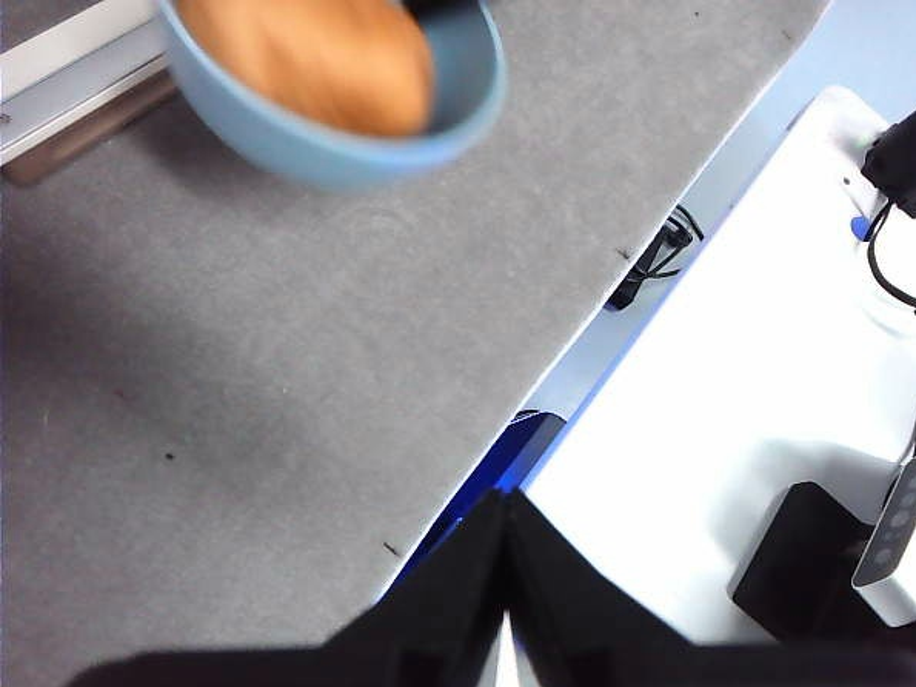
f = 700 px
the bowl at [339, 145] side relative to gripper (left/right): Left
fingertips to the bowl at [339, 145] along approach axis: 0.152 metres
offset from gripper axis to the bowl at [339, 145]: Left by 0.058 metres, then up by 0.059 metres
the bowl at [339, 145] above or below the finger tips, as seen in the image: Above
